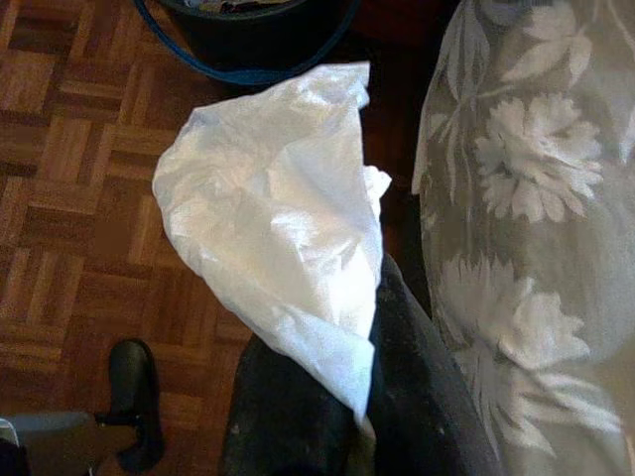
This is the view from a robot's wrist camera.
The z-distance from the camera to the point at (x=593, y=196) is 0.279 m.
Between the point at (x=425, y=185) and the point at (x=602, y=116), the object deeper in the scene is the point at (x=425, y=185).
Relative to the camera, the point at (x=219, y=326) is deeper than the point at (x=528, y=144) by 0.357 m.
